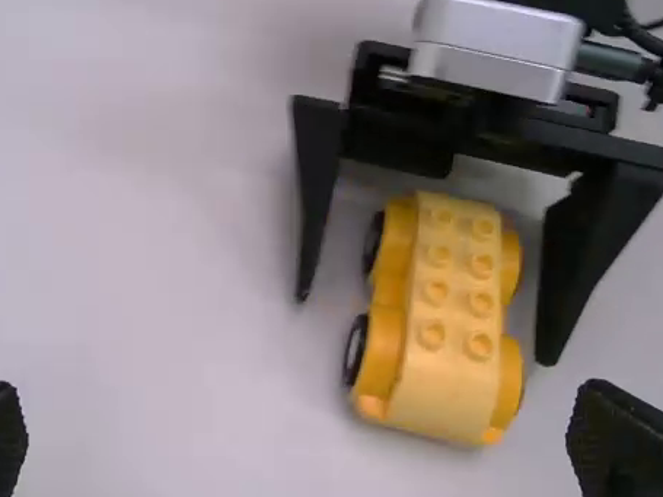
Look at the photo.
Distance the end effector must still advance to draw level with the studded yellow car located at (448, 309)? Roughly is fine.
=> Roughly 0.09 meters.
